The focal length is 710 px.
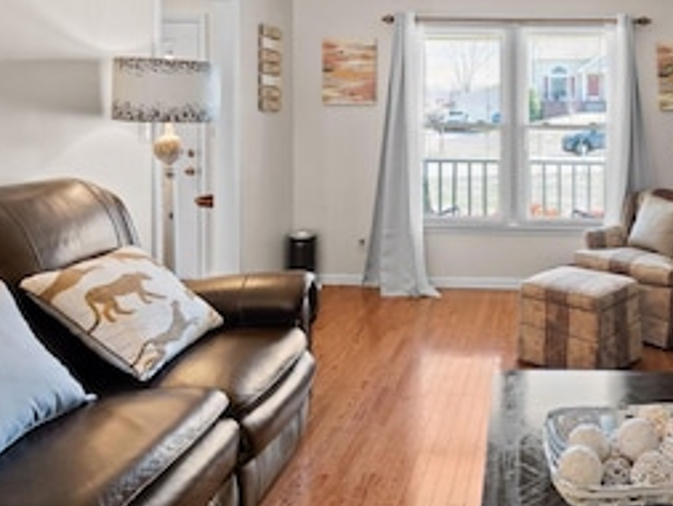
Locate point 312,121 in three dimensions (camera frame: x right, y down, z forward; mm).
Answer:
(-149, -1027, 5536)

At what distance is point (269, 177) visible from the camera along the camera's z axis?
5.21 meters

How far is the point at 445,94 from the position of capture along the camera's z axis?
5.33m

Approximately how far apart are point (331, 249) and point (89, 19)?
9.20ft

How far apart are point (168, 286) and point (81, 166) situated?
918 millimetres

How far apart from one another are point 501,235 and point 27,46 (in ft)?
11.4

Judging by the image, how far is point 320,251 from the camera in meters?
5.72

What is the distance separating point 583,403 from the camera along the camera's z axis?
2.14m

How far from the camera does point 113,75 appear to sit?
3.17m

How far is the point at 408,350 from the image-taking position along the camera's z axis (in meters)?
4.19

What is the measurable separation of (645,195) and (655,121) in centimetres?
72

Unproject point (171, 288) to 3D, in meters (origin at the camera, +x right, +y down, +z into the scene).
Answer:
(-0.54, 0.10, 2.74)

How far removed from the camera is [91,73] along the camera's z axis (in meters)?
3.33

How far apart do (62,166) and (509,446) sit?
2.20 metres

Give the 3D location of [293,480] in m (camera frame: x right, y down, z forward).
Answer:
(-0.11, 0.81, 2.89)

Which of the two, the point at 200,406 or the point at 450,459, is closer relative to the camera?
the point at 200,406

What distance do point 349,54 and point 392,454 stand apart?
3274mm

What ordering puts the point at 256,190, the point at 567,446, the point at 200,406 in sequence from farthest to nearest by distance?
the point at 256,190, the point at 200,406, the point at 567,446

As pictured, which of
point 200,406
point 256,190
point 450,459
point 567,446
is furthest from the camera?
point 256,190

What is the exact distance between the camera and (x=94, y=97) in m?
3.37

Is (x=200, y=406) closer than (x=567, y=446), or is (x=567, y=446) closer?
(x=567, y=446)

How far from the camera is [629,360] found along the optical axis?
145 inches
